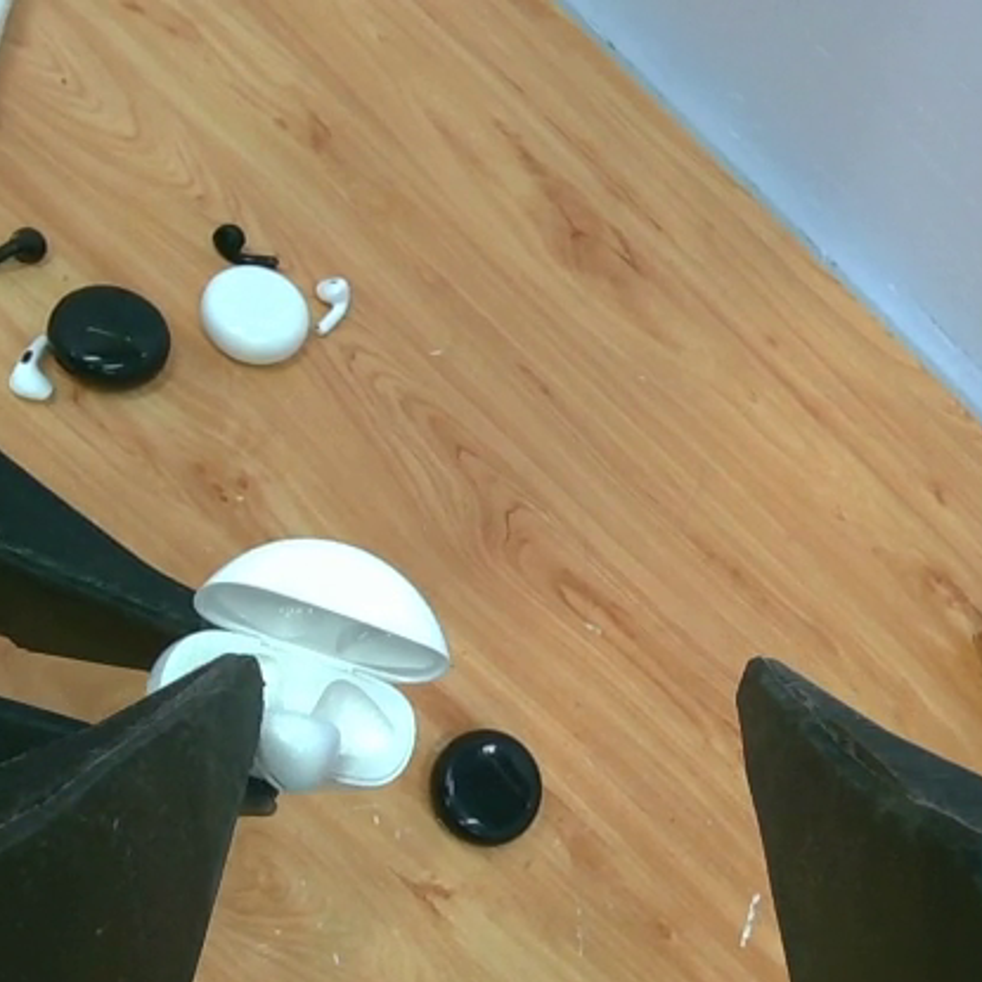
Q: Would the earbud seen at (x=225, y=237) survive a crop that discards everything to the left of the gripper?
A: No.
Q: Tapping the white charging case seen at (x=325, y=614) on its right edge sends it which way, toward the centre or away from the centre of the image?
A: Away from the centre.
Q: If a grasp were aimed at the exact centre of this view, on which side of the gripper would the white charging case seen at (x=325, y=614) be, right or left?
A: Left.
